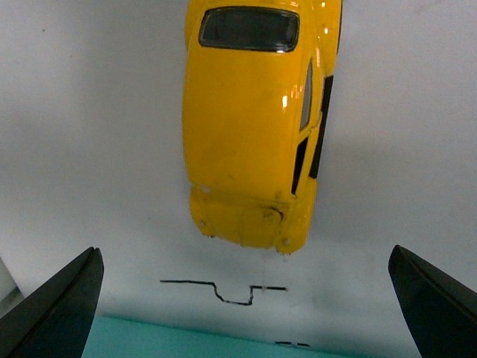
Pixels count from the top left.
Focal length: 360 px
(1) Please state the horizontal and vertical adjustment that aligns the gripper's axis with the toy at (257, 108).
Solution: Shift 0.4 cm right and 3.8 cm up.
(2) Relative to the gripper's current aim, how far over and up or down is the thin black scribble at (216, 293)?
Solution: Translate 0.4 cm left and 8.5 cm down.
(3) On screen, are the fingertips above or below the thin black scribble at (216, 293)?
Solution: In the picture, the fingertips are above the thin black scribble at (216, 293).
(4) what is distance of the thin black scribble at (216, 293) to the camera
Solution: Close to 19.6 cm.
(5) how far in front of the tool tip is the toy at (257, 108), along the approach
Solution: I'd say 1.1 cm.
